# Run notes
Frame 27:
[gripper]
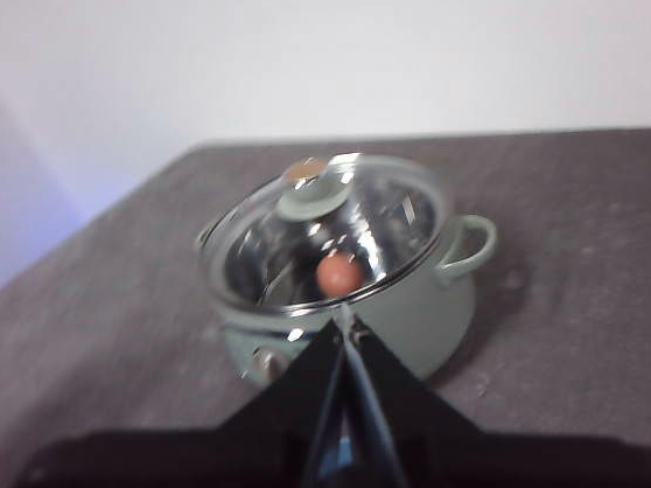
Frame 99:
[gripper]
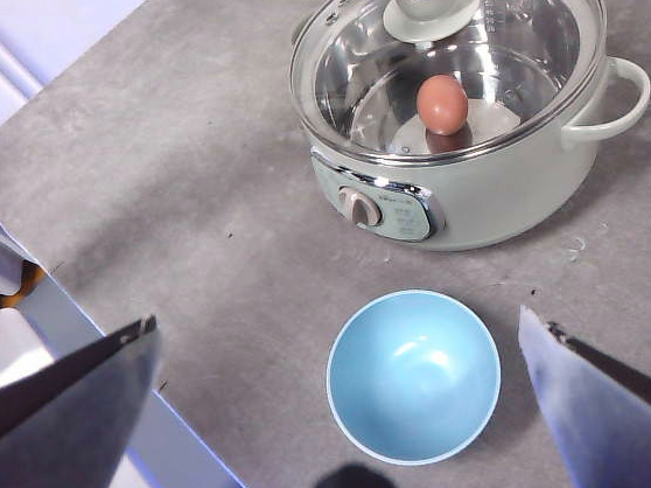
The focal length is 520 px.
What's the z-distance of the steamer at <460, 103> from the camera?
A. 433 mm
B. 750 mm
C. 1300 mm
A
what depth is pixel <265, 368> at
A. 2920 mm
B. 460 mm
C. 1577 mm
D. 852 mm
B
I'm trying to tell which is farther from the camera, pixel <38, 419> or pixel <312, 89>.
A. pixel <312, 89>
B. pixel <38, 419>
A
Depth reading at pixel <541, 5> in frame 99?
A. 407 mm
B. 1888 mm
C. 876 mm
A
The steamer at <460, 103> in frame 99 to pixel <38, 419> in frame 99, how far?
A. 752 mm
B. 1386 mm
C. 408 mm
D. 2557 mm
C
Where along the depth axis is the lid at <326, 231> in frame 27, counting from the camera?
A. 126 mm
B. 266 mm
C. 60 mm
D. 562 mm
D
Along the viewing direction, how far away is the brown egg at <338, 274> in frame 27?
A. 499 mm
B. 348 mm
A
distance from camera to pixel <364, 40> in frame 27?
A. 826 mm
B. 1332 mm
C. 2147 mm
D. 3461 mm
A
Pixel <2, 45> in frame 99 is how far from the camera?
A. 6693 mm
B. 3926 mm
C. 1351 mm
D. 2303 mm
C
